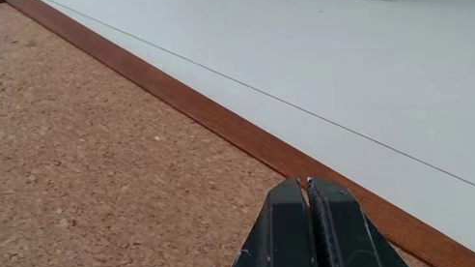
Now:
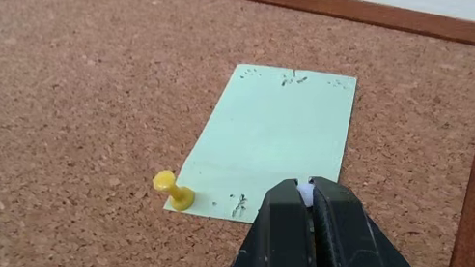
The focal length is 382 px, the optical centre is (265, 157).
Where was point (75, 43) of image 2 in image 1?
[53, 184]
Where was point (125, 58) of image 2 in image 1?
[100, 227]
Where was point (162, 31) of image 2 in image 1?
[153, 190]
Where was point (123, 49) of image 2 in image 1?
[102, 211]
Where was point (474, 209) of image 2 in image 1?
out of view
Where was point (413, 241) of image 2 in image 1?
out of view
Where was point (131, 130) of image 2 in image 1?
out of view
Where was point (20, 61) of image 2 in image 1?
out of view
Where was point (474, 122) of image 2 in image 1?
out of view
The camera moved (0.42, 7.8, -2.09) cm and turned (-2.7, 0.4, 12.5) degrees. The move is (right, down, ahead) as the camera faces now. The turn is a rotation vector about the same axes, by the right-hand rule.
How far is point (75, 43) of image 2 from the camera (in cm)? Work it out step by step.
Same point in image 1: (53, 184)
Lens distortion: small
Without the rotation = (53, 184) rotated by (2.7, -0.4, -12.5) degrees = (60, 212)
Parallax in y = 212 - 43 = 169 px
Pixels from centre = 212 - 157 = 55 px
Depth = (focal length · move down - pixels from centre · move ahead) / parallax = (382 · 7.8 - 55 · (-2.09)) / 169 = (2979.6 - (-114.95)) / 169 = 3094.55 / 169 = 18.3 cm
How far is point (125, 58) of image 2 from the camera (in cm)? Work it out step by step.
Same point in image 1: (100, 227)
Lens distortion: small
Without the rotation = (100, 227) rotated by (2.7, -0.4, -12.5) degrees = (115, 243)
Parallax in y = 243 - 58 = 185 px
Pixels from centre = 243 - 157 = 86 px
Depth = (focal length · move down - pixels from centre · move ahead) / parallax = (382 · 7.8 - 86 · (-2.09)) / 185 = (2979.6 - (-179.74)) / 185 = 3159.34 / 185 = 17.1 cm
